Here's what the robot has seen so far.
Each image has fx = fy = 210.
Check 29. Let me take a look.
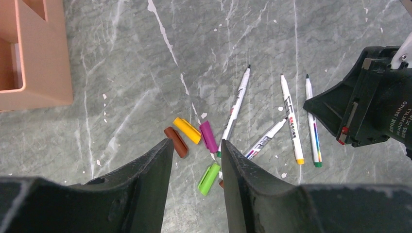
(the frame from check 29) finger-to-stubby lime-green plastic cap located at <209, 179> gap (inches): 5.4
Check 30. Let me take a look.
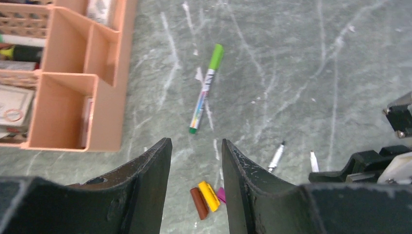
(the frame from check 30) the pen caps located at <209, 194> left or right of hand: right
